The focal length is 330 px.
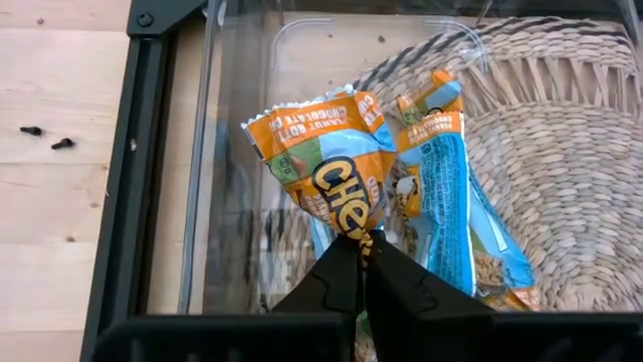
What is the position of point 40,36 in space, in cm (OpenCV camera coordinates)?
(-18.7, -9.7, 21.2)

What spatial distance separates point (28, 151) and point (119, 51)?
0.081 metres

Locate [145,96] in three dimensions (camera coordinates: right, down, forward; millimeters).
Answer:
(-107, -53, 193)

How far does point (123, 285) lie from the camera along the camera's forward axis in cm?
16.6

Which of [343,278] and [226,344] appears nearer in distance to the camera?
[226,344]

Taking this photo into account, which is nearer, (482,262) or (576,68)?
(482,262)

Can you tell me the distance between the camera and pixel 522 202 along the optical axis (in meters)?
0.199

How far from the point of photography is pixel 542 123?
213 millimetres

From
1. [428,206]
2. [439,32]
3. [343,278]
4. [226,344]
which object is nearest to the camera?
[226,344]

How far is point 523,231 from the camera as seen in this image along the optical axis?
194 mm

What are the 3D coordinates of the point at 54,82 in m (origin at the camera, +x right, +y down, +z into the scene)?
(-0.171, -0.064, 0.204)

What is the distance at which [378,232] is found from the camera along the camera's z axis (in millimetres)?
99

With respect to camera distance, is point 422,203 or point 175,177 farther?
point 175,177

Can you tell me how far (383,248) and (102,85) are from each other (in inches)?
8.26

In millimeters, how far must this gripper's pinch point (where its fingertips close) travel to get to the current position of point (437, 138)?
83

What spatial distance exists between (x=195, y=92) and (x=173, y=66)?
21 millimetres

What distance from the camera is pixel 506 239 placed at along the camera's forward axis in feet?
0.547

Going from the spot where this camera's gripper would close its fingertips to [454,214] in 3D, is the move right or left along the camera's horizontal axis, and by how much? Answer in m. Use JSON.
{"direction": "right", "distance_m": 0.053}

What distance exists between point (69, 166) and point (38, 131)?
3.1cm

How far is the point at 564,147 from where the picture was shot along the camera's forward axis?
210 mm

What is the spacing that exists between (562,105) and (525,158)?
50mm

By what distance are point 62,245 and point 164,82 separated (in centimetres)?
11.0

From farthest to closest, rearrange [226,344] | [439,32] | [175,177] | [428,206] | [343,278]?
[439,32] > [175,177] > [428,206] > [343,278] > [226,344]

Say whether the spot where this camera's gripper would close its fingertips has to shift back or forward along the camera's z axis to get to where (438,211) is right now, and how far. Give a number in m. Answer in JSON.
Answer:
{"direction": "forward", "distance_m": 0.049}

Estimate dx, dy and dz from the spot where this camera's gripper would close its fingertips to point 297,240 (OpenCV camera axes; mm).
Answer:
(-25, 13, 74)

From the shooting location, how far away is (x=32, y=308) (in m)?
0.172

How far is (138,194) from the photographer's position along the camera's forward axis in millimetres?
179
